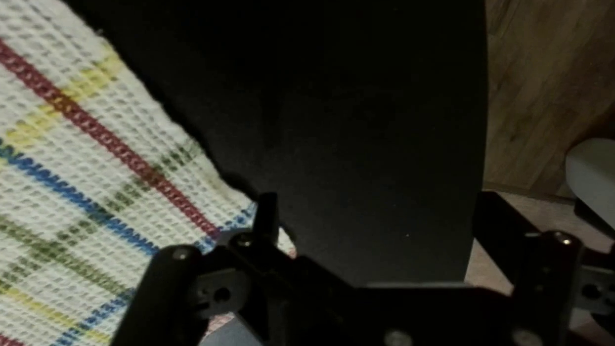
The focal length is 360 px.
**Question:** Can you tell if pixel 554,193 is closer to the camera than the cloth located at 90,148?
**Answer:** no

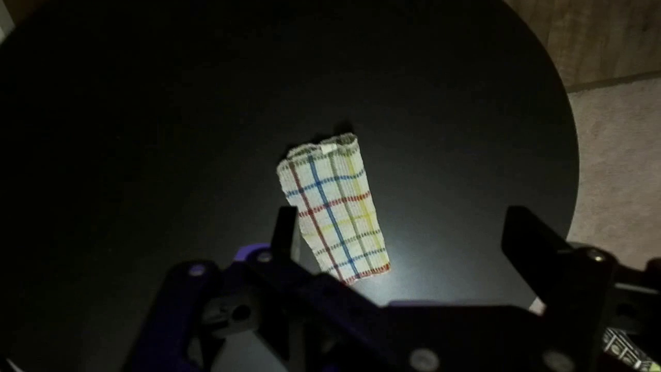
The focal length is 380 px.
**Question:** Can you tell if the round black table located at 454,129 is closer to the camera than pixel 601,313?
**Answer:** no

